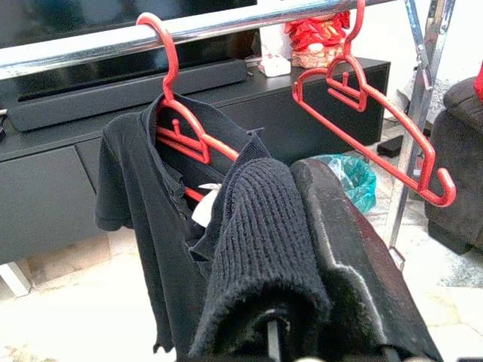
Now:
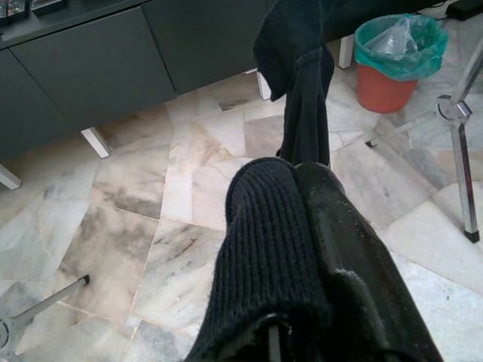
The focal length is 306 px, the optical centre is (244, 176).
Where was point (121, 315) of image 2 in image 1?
out of view
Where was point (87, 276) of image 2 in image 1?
out of view
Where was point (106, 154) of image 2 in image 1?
[24, 292]
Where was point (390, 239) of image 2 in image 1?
out of view
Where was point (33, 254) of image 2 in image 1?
out of view
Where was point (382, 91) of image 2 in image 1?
hidden
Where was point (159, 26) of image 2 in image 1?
[95, 162]
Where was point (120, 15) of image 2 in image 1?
[54, 152]
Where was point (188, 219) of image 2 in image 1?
out of view
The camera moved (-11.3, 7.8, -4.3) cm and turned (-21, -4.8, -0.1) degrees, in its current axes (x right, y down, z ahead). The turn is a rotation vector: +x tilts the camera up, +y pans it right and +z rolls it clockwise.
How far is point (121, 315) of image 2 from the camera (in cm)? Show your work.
In image 1: out of view, so can't triangulate
Estimated depth ≈ 84.6 cm
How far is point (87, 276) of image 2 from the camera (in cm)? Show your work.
In image 1: out of view, so can't triangulate
Estimated depth ≈ 92.8 cm
